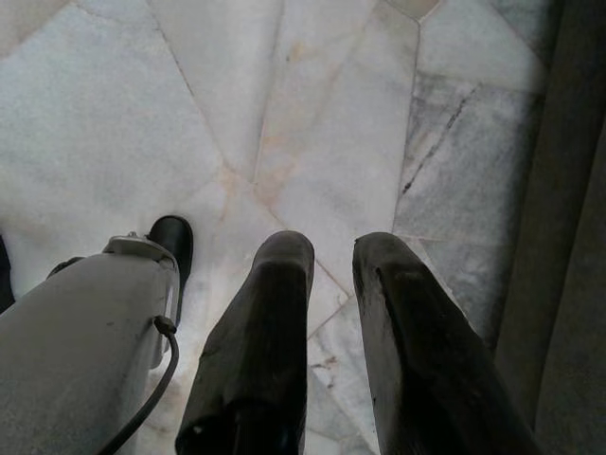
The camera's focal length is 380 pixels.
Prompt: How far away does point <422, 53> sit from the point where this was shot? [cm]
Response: 65.9

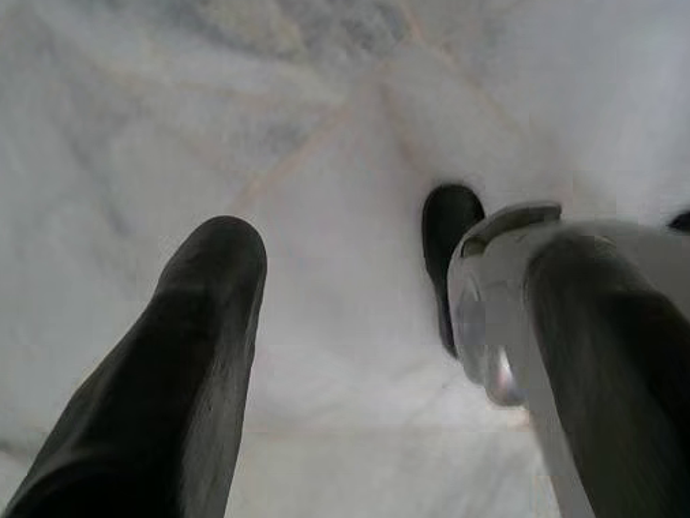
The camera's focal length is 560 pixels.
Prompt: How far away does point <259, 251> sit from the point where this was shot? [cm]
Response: 10.5

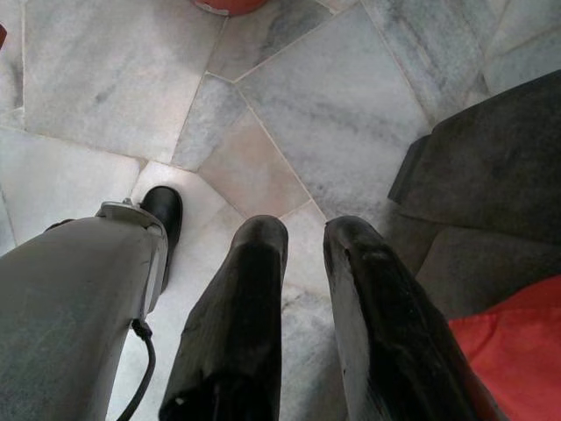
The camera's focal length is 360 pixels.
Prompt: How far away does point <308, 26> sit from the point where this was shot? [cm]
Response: 63.8

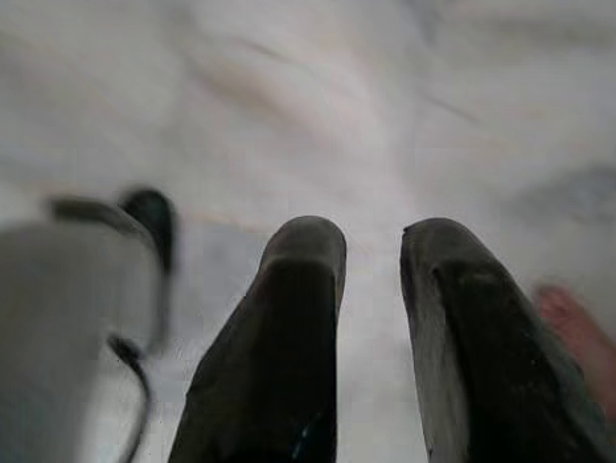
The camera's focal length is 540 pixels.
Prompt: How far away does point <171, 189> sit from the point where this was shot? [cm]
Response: 62.2

